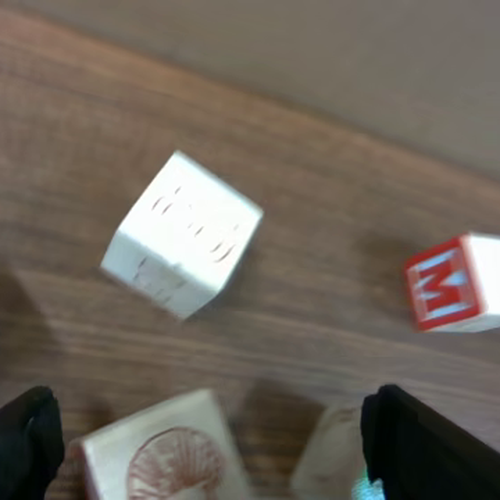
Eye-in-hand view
[request] How much left-right adjustment before the fingers are lined up with the red shell drawing near (177,465)? Report lengths in cm.
[reply] 0.8cm left
[request] Sideways move to line up with the baseball cube near (475,293), please. Report lengths in cm.
[reply] 9.1cm right
[request] Along the gripper's axis, how far is the baseball cube near (475,293) ahead of the jaws? Report lengths in cm.
[reply] about 6.4cm
